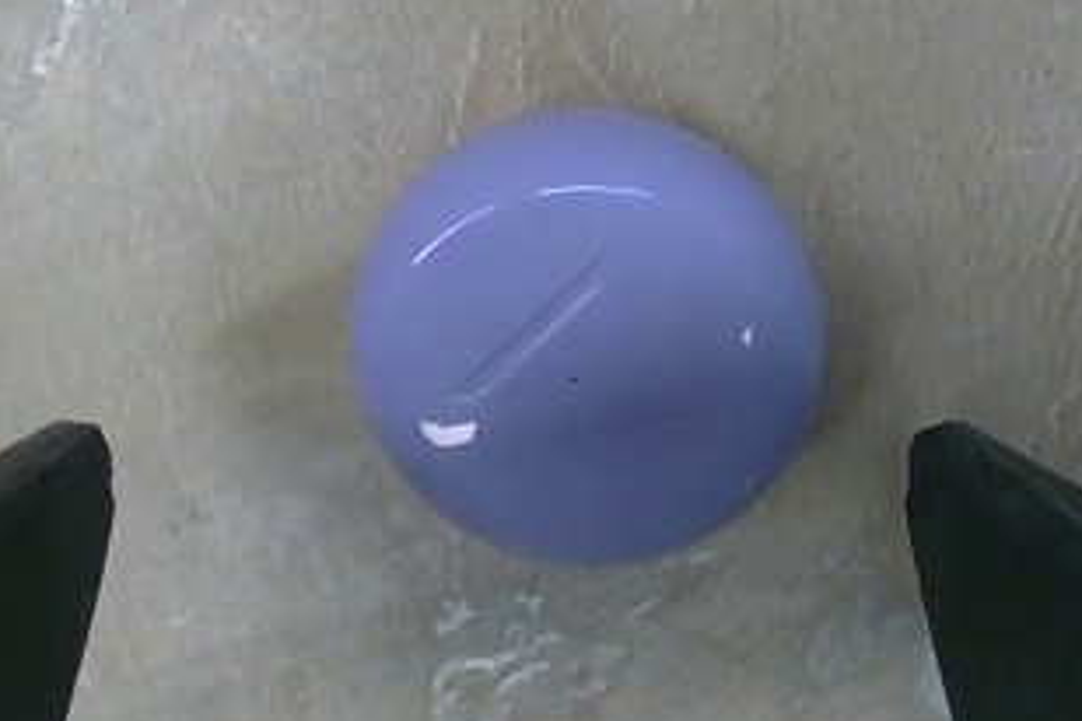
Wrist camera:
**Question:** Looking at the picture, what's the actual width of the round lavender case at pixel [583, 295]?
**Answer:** 4.7 cm.

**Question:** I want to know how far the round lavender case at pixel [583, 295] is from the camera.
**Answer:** 13.6 cm.

